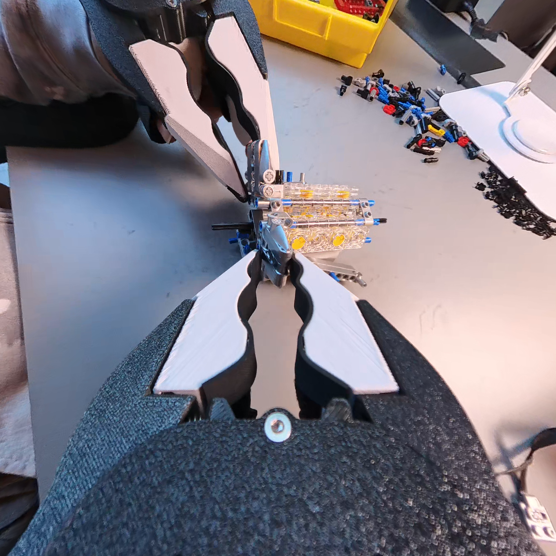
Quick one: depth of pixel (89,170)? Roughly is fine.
About 23 cm.
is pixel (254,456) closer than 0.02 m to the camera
Nope.
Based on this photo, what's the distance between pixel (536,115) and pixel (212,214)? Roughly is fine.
About 46 cm.
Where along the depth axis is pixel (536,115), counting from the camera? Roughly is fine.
About 32 cm.
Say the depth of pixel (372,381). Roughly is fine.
About 7 cm.
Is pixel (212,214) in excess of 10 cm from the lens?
Yep.
